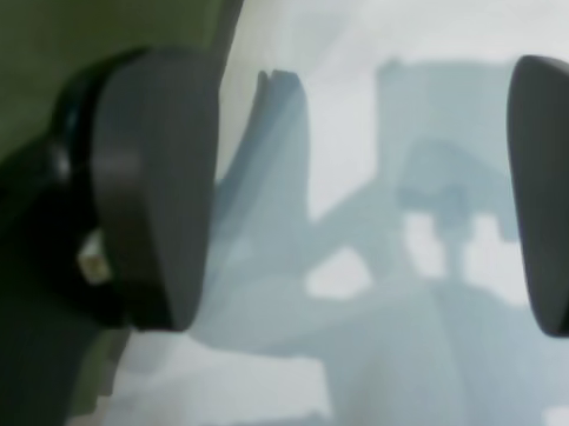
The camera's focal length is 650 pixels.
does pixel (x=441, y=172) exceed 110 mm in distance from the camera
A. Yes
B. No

A.

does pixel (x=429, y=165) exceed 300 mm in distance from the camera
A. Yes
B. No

B.

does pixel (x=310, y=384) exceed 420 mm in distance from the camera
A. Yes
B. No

B.

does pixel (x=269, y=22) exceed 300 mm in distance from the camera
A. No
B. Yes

A.

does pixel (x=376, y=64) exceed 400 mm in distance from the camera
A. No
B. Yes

A.

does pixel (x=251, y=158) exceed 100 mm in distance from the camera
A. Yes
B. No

A.

